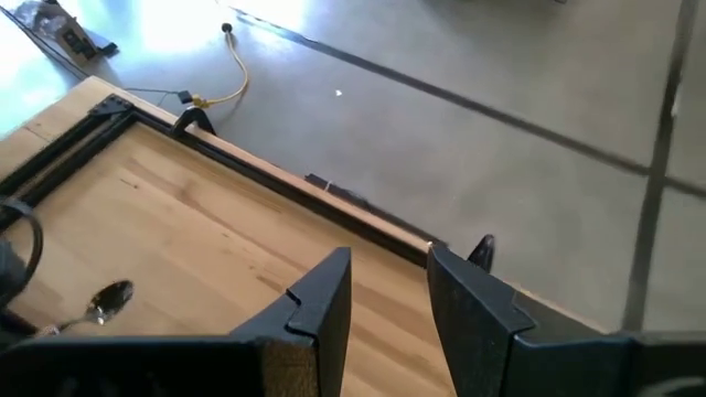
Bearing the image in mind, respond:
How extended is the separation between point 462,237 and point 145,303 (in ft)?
4.109

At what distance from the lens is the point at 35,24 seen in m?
1.892

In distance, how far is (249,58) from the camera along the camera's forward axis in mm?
2124

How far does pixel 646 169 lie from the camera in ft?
5.659

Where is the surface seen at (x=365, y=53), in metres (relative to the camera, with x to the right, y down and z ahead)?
(0.036, -0.884, 2.156)

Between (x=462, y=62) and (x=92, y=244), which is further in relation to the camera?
(x=462, y=62)

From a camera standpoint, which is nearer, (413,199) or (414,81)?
(413,199)

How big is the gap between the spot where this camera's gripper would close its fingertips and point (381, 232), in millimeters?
472

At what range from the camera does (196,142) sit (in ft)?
2.195

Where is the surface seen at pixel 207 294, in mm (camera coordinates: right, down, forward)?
(-227, 143, 533)

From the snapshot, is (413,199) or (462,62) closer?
(413,199)

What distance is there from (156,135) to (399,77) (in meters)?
1.593

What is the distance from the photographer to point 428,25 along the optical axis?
230.8 cm

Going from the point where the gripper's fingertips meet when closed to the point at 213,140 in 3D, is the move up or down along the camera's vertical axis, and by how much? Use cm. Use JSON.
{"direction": "up", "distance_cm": 13.0}

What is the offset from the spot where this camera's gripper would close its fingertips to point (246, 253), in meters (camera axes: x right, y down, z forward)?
(-0.191, 0.067, 0.461)

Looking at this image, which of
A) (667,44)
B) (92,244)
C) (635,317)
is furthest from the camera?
(667,44)

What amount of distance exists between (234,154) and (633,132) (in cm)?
205.6

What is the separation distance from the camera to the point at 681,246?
1.516 m

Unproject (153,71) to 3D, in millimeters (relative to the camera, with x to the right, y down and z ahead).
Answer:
(-1195, -746, 2057)

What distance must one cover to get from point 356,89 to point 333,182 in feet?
2.077

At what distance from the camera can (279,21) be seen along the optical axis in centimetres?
231.7

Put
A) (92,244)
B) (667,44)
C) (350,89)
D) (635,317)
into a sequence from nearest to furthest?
(92,244)
(635,317)
(350,89)
(667,44)

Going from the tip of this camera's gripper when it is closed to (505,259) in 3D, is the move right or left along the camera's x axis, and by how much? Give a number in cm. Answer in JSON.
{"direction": "right", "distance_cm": 59.2}

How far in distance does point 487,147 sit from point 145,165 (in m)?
1.543

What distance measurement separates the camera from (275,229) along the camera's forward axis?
1.939 feet

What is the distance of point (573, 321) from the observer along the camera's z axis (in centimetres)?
6.2

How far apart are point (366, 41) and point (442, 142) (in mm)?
897
